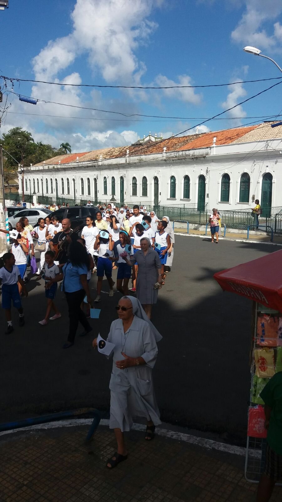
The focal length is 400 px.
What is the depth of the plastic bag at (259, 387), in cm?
349.2
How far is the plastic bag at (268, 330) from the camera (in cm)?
350.2
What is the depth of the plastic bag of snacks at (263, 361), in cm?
345.1
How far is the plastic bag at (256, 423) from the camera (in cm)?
340.6
